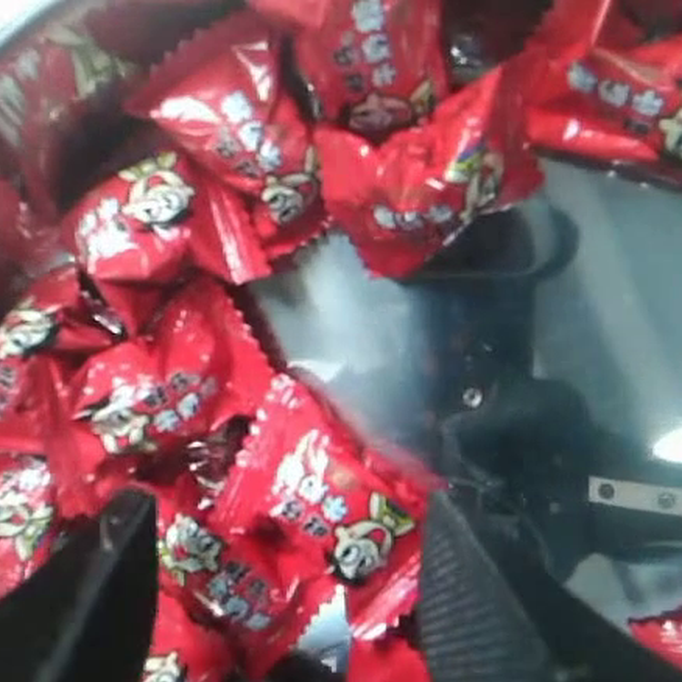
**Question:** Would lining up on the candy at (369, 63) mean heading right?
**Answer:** yes

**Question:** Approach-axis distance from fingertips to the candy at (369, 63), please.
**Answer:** 0.019 m

